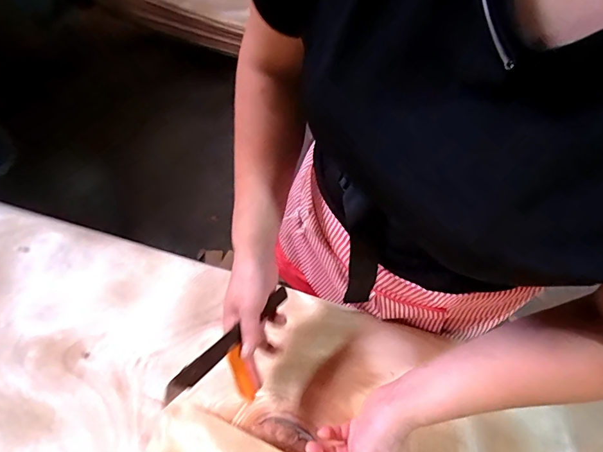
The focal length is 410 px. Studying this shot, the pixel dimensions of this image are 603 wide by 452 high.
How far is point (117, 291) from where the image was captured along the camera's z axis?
57.3cm

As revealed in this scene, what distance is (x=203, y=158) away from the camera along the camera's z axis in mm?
2148

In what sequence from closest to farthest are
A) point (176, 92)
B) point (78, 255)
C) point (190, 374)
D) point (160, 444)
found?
point (190, 374) → point (160, 444) → point (78, 255) → point (176, 92)

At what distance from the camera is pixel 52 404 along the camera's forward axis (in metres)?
0.496

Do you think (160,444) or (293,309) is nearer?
(160,444)

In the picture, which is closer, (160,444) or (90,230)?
(160,444)

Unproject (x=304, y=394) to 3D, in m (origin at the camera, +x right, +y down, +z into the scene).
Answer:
(0.004, 0.203, 0.493)

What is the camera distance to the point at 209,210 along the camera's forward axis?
2226 millimetres

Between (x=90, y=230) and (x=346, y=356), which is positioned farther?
(x=90, y=230)

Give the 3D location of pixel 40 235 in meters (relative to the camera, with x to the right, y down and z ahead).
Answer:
(-0.376, 0.014, 0.619)

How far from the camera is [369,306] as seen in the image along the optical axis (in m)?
0.530

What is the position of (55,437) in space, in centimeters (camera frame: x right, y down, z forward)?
(-27.5, 23.8, 48.0)

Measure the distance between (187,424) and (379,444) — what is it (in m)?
0.213

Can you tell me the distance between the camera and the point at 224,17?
147.9 centimetres

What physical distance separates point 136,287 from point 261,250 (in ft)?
0.776

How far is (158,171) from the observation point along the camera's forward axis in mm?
1990

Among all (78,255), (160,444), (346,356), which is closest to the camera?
(160,444)

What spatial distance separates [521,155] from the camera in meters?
0.204

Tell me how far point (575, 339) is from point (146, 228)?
1.943 meters

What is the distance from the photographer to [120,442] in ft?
1.564

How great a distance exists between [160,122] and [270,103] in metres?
1.664

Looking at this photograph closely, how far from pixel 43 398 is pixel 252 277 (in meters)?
0.296

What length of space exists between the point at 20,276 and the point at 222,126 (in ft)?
5.445
